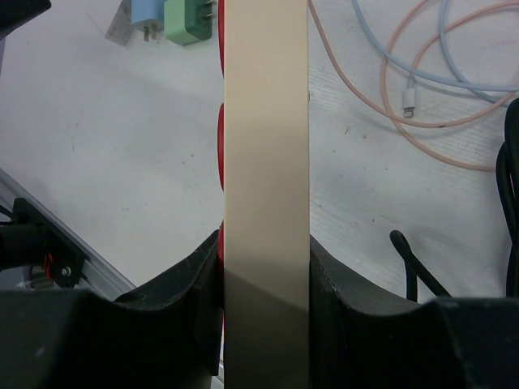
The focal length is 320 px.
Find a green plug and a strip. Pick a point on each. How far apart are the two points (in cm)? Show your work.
Green plug: at (188, 18), depth ≈ 31.2 cm
Strip: at (268, 198), depth ≈ 10.2 cm
Difference across the image ≈ 19.4 cm
Depth difference = 31.2 - 10.2 = 21.0 cm
Distance = √(difference across the image² + depth difference²) = √(19.4² + 21.0²) = 28.6 cm
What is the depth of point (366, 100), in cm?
25.6
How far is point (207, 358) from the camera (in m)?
0.093
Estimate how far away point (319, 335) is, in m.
0.092
